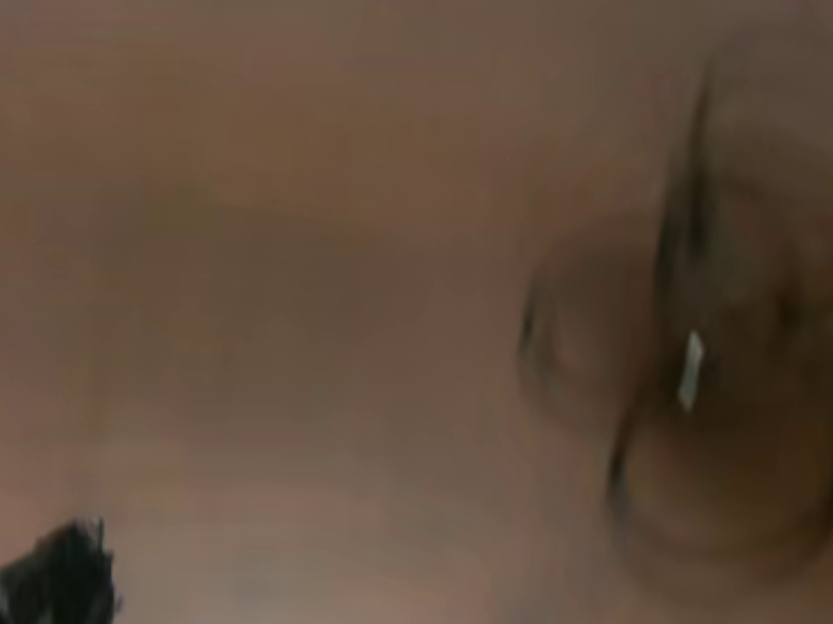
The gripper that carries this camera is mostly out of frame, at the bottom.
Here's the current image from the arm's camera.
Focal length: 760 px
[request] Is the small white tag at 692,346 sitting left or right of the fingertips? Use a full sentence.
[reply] With the gripper as reference, the small white tag at 692,346 sits to the right.
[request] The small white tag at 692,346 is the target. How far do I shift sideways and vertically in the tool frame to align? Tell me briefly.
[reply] Shift 12.5 cm right and 12.4 cm down.
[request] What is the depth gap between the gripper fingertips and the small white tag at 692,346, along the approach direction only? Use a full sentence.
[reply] Depth-wise, along the approach, the small white tag at 692,346 lies in front of the fingers by 31.8 cm.
